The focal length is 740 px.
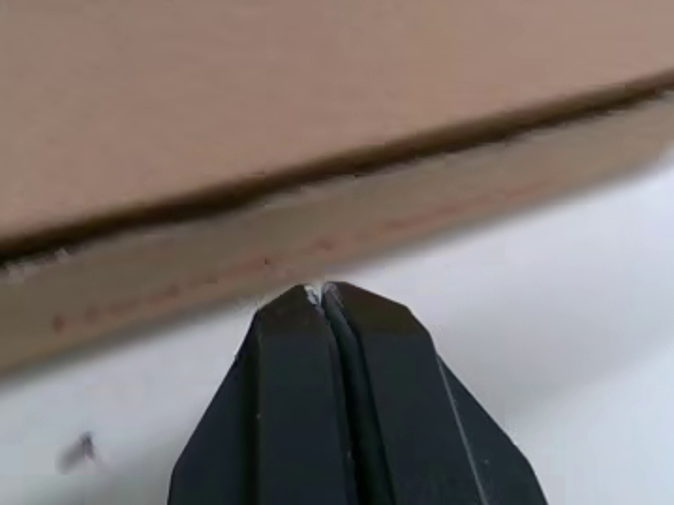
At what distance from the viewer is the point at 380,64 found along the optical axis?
0.115m

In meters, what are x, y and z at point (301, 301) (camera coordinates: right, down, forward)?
(-0.004, 0.006, 0.085)

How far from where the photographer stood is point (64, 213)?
8.5 cm

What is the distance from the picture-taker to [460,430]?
0.068 m

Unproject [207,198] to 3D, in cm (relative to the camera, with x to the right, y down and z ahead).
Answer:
(-1.7, -0.7, 9.5)

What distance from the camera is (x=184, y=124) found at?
9.7 centimetres

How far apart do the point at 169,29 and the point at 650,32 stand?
96mm

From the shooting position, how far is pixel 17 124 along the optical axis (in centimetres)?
8.8

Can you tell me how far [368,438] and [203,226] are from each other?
4.4 centimetres

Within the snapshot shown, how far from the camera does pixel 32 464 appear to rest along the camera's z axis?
11.3cm

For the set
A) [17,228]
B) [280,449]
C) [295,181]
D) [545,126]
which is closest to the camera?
[280,449]

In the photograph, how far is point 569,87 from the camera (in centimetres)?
13.0

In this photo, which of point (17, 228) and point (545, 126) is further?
point (545, 126)

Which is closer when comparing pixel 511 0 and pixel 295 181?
pixel 295 181

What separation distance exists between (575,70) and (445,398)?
0.274 feet

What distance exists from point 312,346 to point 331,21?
0.061m

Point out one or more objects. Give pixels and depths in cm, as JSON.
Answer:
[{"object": "lid", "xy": [132, 10], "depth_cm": 10.2}]

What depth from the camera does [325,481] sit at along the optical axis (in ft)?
0.200
